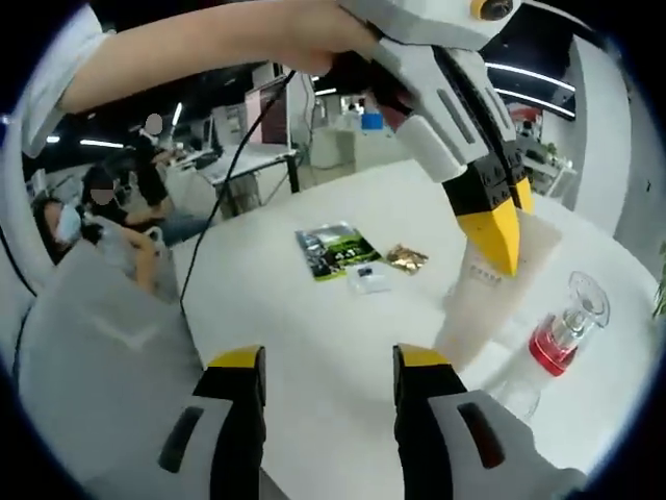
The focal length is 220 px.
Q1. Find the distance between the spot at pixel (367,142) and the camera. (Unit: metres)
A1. ~2.617 m

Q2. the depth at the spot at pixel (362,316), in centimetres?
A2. ~27.1 cm

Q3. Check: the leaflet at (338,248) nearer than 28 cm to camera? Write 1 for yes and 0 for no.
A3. 0

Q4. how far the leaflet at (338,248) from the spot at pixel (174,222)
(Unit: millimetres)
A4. ~1305 mm

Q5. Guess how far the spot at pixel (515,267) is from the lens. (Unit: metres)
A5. ~0.086 m

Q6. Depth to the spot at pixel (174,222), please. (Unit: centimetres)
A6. ~117.5 cm

